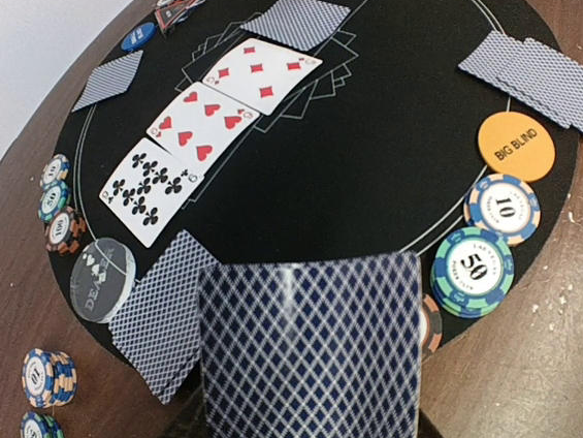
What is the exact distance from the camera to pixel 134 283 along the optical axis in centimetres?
20.8

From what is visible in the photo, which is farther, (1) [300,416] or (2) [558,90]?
(2) [558,90]

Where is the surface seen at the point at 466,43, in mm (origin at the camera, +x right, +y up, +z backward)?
(129, 129, -211)

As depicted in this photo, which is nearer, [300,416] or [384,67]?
[300,416]

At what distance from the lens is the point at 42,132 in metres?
0.35

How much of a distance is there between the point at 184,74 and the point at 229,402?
29.1cm

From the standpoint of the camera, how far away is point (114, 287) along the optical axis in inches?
8.10

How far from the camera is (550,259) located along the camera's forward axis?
14.5 cm

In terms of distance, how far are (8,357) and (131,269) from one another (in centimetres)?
18.1

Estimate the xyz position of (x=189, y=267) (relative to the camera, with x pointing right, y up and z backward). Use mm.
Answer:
(-61, -29, -201)

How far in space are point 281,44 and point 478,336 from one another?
0.25 m

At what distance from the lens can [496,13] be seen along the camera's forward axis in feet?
0.71

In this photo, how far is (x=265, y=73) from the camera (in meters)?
0.25

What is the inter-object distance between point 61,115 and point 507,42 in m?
0.46

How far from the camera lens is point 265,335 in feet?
0.21

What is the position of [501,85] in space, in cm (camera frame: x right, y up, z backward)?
(13.6, 8.7, -18.6)

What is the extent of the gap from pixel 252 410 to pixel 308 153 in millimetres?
169

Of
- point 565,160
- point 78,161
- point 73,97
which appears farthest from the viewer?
point 73,97

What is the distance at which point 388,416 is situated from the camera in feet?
0.20

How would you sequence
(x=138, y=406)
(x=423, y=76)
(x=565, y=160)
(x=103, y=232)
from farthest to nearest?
(x=103, y=232)
(x=423, y=76)
(x=138, y=406)
(x=565, y=160)

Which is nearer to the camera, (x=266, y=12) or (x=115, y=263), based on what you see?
(x=115, y=263)

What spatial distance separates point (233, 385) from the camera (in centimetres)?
6.4

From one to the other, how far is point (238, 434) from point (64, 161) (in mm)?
326
